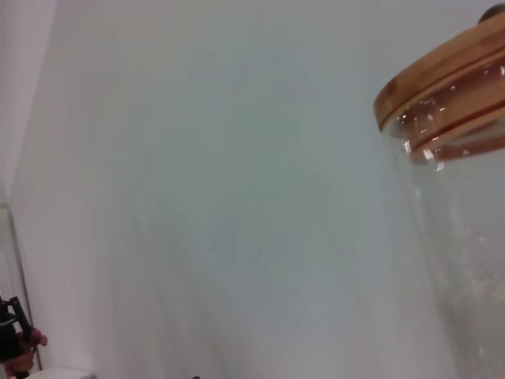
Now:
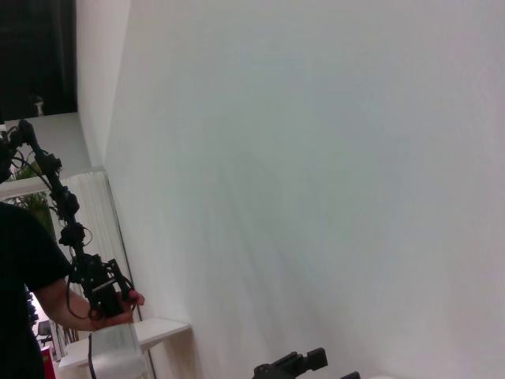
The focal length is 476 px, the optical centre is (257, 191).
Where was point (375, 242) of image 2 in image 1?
[277, 280]
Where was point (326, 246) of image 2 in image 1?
[232, 285]
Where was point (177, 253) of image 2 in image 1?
[83, 296]
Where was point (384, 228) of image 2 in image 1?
[284, 267]
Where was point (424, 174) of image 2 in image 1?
[318, 218]
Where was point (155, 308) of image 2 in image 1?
[56, 356]
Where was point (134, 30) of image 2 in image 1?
[50, 66]
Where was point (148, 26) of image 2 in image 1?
[65, 64]
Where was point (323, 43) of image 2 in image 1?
[233, 95]
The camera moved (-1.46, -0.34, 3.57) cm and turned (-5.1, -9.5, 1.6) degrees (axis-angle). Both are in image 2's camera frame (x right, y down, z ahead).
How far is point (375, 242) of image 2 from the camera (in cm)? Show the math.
In image 1: (277, 280)
Lens distortion: small
Without the rotation = (277, 280) rotated by (5.1, 9.5, -1.6) degrees = (359, 236)
Shift in x = 359 - 375 = -16 px
Pixels from centre = 359 - 257 = 102 px
Depth = (focal length * move right - pixels from centre * move ahead) / shift = (476 * (-1.46) - 102 * 3.57) / (-16) = (-694.96 - 364.14) / (-16) = -1059.1 / (-16) = 66.2 cm
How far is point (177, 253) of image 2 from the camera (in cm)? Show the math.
In image 1: (83, 296)
Lens distortion: small
Without the rotation = (83, 296) rotated by (5.1, 9.5, -1.6) degrees = (172, 252)
Shift in x = 172 - 177 = -5 px, too small to triangulate
Depth ≈ 156.7 cm
